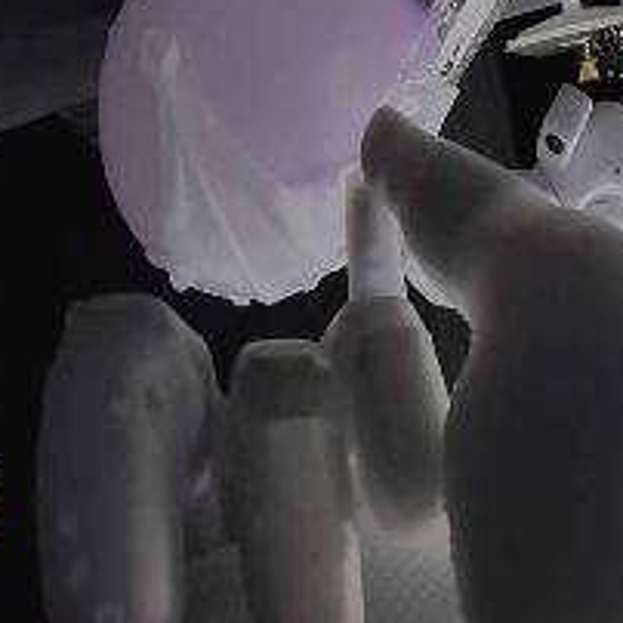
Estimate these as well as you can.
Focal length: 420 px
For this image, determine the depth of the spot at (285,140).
0.147 meters
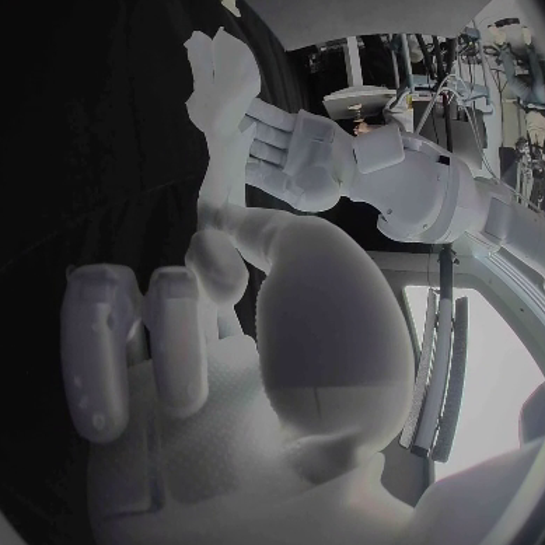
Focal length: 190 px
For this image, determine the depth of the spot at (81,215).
0.266 meters
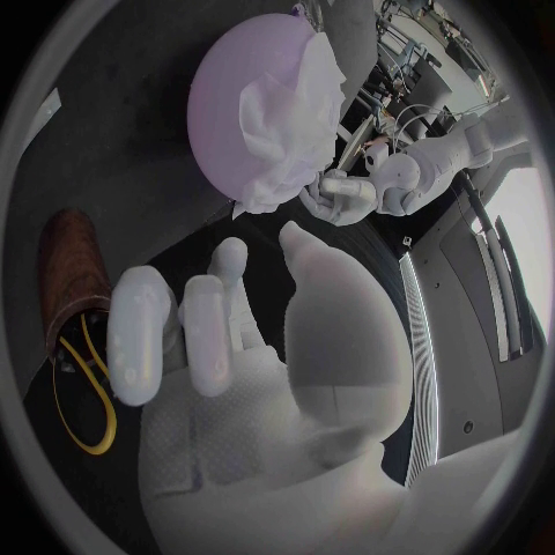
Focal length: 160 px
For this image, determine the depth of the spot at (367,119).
0.967 meters
